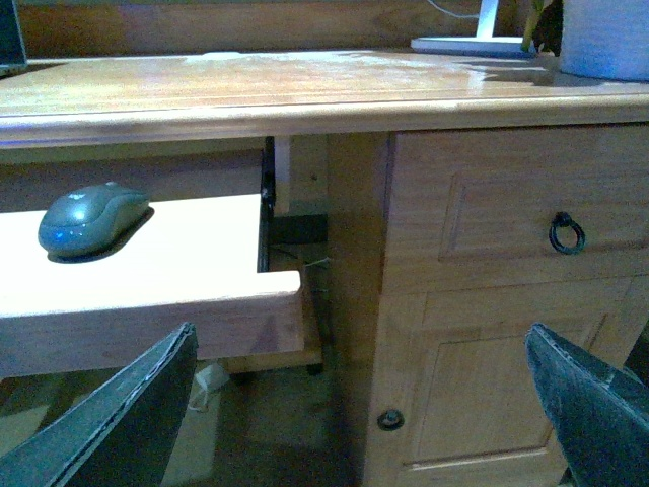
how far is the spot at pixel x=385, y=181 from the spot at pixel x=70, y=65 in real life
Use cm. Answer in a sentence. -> I'd say 55.0 cm.
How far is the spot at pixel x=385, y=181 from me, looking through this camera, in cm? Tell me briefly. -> Depth: 41.0 cm.
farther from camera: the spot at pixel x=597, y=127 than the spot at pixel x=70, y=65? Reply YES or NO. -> NO
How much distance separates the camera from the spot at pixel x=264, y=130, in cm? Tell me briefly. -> Approximately 34.9 cm.
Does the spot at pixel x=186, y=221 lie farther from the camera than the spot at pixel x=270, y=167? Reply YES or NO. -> NO
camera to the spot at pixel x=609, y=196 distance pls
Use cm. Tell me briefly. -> 43.5 cm, roughly.
